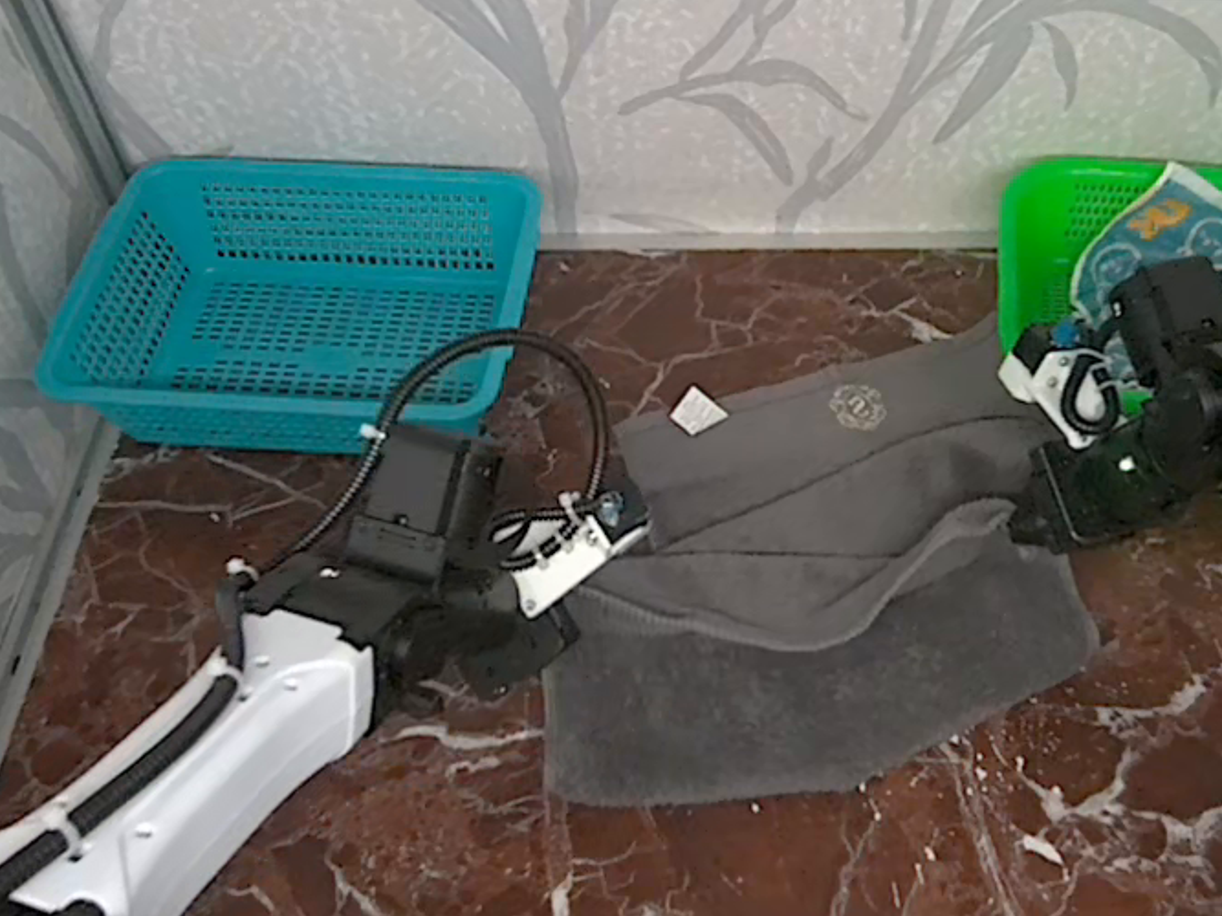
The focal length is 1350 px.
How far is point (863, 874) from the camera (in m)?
0.879
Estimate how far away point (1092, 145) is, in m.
1.209
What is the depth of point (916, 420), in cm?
111.9
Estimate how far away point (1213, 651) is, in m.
0.980
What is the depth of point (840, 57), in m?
1.137
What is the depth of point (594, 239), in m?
1.265
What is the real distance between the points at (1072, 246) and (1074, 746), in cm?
46.5
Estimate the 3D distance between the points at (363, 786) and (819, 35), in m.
0.677
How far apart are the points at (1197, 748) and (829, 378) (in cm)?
40.3
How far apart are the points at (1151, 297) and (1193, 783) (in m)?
0.360
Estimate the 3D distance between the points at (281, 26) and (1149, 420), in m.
0.751
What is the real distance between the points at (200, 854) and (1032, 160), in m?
0.922
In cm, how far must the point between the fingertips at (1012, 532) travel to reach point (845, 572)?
12.6
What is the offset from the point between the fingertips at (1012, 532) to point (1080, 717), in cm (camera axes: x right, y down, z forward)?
5.3, 13.3, 2.5
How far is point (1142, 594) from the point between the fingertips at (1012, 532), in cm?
15.7
